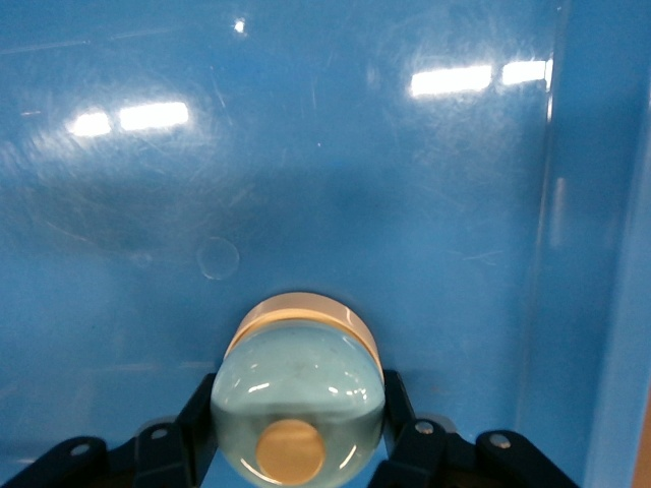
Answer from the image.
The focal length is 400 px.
How far away does pixel (240,155) sit from the point where this was shot?
About 13.3 centimeters.
How far is pixel (361,365) from me, looking through this camera?
Somewhere near 12.3 centimeters.
What's the camera's distance to pixel (206,425)?
The camera is 13.0 centimeters from pixel (206,425).
Pixel (569,26) and pixel (131,371): which is further from the camera?
The farther one is pixel (131,371).
depth from camera for pixel (26,102)
Maybe 13.2 centimeters.
pixel (338,347) further than 5 centimeters from cam
(Y/N)
Y
